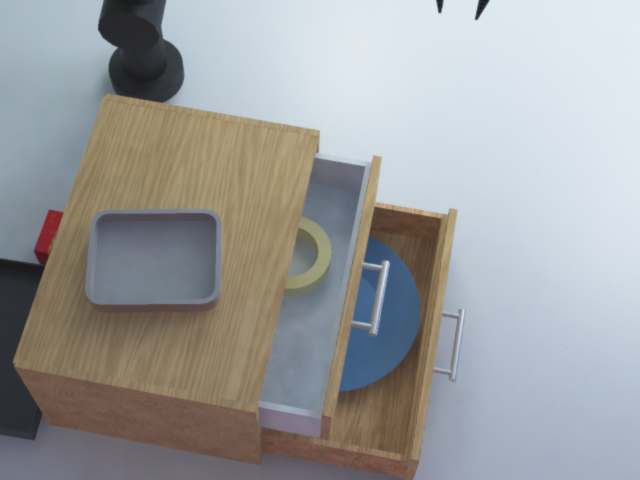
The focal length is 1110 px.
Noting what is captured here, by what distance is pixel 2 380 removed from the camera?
5.067 feet

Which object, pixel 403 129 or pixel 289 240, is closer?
pixel 289 240

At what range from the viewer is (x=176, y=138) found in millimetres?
1480

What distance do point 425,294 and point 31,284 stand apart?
0.572 m

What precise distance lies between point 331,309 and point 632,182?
55.6cm

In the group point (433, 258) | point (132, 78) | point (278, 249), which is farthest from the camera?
point (132, 78)

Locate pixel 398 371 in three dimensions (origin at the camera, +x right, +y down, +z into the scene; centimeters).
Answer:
(11.0, 18.4, 155.3)

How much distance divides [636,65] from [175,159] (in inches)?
32.12

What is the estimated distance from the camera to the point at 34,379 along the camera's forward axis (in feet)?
4.444

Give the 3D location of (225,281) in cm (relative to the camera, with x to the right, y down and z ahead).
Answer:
(-11.8, 5.2, 138.5)

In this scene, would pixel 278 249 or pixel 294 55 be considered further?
pixel 294 55

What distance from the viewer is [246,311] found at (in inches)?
53.79

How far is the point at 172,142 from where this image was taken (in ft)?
4.847

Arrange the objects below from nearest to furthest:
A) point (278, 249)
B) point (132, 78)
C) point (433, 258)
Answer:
1. point (278, 249)
2. point (433, 258)
3. point (132, 78)

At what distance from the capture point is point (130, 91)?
1.736 m

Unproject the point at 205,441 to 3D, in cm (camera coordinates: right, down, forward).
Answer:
(-14.9, 26.3, 144.9)

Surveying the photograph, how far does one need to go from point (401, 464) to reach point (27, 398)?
52.3 centimetres

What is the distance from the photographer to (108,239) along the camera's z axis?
1.405 metres

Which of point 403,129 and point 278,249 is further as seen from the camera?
point 403,129

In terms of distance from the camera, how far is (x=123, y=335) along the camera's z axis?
53.07 inches

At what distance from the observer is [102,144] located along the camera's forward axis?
4.834ft

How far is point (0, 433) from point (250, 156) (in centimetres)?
50.6

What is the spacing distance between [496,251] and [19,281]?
27.68 inches
